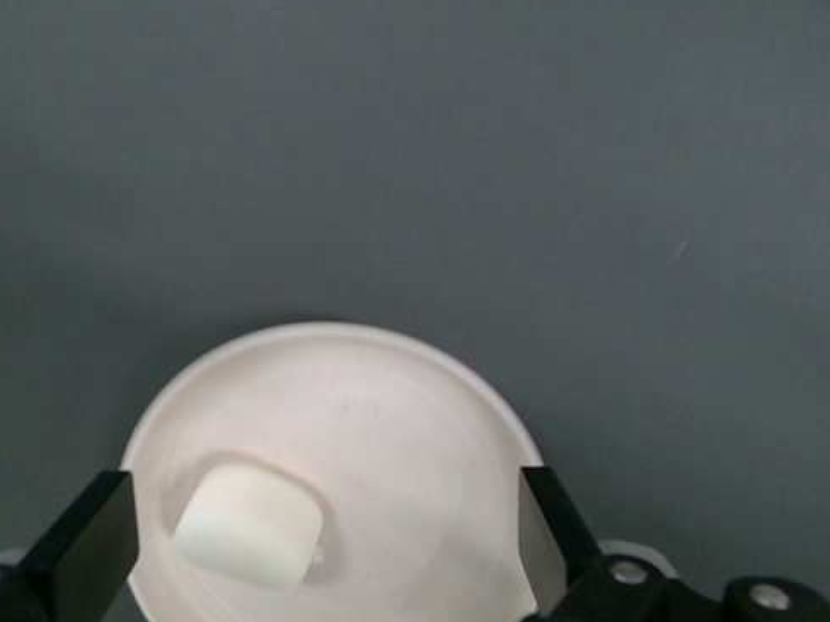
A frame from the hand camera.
lateral gap to the plate seen at [401, 409]: Right by 24 mm
axial distance tip to the plate seen at [401, 409]: 147 mm
